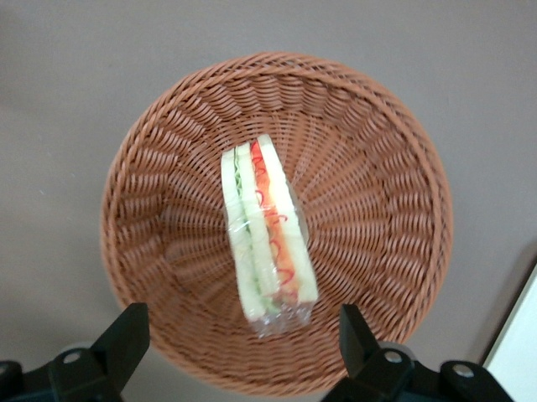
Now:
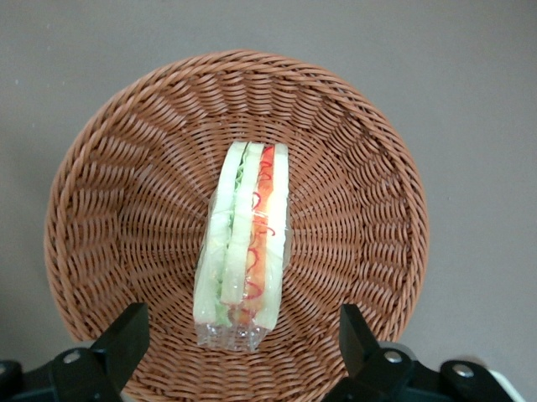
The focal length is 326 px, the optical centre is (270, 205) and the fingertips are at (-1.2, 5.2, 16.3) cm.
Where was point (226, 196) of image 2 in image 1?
[233, 205]
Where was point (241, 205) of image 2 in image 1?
[249, 207]
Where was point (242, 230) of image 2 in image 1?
[258, 229]
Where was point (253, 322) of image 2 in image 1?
[297, 300]
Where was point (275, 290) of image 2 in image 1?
[304, 267]
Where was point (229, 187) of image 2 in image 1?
[233, 196]
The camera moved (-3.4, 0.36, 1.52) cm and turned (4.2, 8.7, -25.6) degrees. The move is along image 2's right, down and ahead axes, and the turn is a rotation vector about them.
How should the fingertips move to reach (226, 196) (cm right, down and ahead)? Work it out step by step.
In image 1: (233, 205)
Lens distortion: small
Without the rotation = (233, 205) rotated by (-4.2, -8.7, 25.6) degrees = (182, 201)
Parallax in x = 182 - 226 = -44 px
Pixels from centre = 182 - 270 = -88 px
Depth = (focal length × move right - pixels from centre × move ahead) / parallax = (326 × (-3.4) - (-88) × 1.52) / (-44) = (-1108.4 - (-133.76)) / (-44) = -974.64 / (-44) = 22.2 cm
Right of the camera = (x - centre x) × depth / focal length = (226 - 270) × 22.2 / 326 = -3.0 cm
Down from the camera = (y - centre y) × depth / focal length = (196 - 205) × 22.2 / 326 = -0.6 cm
From the fingertips = (right, down, depth) - fingertips = (-3.0, -0.6, 22.2) - (-1.2, 5.2, 16.3) = (-1.8, -5.8, 5.9) cm
Between the fingers? no
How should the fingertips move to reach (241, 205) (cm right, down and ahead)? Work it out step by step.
In image 1: (249, 207)
Lens distortion: small
Without the rotation = (249, 207) rotated by (-4.2, -8.7, 25.6) degrees = (196, 210)
Parallax in x = 196 - 241 = -45 px
Pixels from centre = 196 - 270 = -74 px
Depth = (focal length × move right - pixels from centre × move ahead) / parallax = (326 × (-3.4) - (-74) × 1.52) / (-45) = (-1108.4 - (-112.48)) / (-45) = -995.92 / (-45) = 22.1 cm
Right of the camera = (x - centre x) × depth / focal length = (241 - 270) × 22.1 / 326 = -2.0 cm
Down from the camera = (y - centre y) × depth / focal length = (205 - 205) × 22.1 / 326 = 0.0 cm
From the fingertips = (right, down, depth) - fingertips = (-2.0, 0.0, 22.1) - (-1.2, 5.2, 16.3) = (-0.8, -5.2, 5.8) cm
Between the fingers? no
